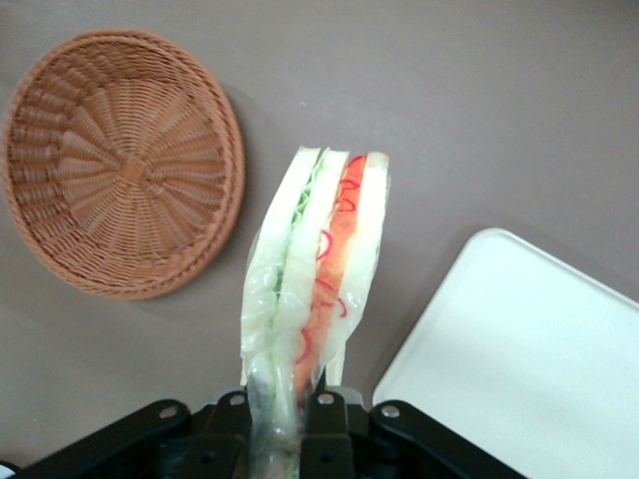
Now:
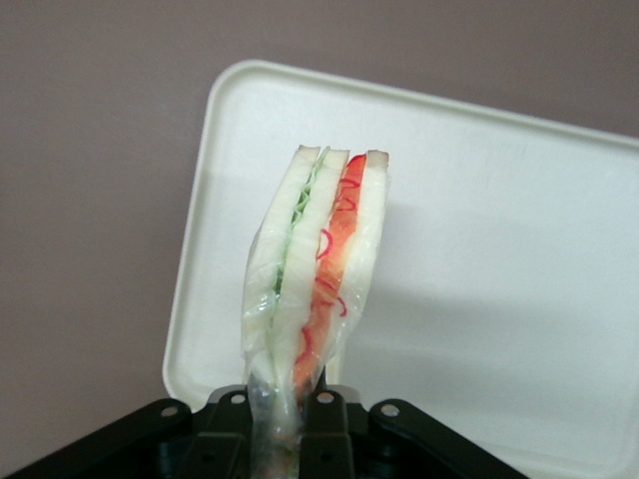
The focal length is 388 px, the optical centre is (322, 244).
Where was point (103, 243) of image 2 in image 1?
hidden
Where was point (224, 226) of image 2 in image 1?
[444, 317]
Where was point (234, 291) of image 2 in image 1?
[434, 358]
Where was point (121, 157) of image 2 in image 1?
[393, 253]
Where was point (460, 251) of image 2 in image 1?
[590, 385]
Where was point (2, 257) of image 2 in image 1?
hidden
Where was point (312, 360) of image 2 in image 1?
moved
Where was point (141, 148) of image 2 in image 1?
[408, 252]
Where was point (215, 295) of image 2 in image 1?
[421, 357]
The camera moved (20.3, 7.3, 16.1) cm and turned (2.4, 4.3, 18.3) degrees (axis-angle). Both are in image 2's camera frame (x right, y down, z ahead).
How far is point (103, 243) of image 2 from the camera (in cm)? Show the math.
Match in image 1: hidden, so can't triangulate
Depth by eye ≈ 29.7 cm
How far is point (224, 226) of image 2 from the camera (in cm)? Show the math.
Match in image 1: (444, 317)
Lens distortion: small
With the camera's turn undone = (444, 317) rotated by (-2.4, -4.3, -18.3) degrees = (433, 295)
Disparity in x = 433 - 224 = 209 px
Pixels from centre = 433 - 322 = 111 px
Depth = (focal length * move right - pixels from centre * move ahead) / disparity = (388 * 20.3 - 111 * 16.1) / 209 = (7876.4 - 1787.1) / 209 = 6089.3 / 209 = 29.1 cm
